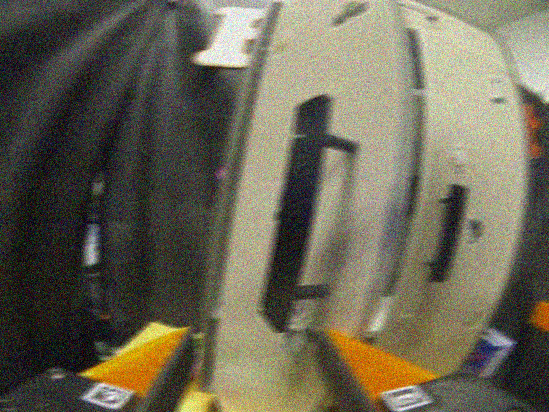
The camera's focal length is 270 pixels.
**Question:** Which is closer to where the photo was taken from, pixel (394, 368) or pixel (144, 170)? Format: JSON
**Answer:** {"estimate": "pixel (394, 368)"}

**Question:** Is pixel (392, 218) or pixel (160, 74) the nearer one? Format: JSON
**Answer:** {"estimate": "pixel (392, 218)"}

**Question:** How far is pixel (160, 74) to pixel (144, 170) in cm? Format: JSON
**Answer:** {"estimate_cm": 34.4}

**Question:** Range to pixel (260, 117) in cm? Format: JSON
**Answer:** {"estimate_cm": 30.9}

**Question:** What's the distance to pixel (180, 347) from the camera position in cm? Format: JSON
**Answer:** {"estimate_cm": 10.5}

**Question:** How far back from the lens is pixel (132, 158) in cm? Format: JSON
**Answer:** {"estimate_cm": 62.7}

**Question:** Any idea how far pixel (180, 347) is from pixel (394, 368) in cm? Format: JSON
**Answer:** {"estimate_cm": 10.0}

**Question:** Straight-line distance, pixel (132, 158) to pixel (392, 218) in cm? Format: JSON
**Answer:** {"estimate_cm": 68.9}

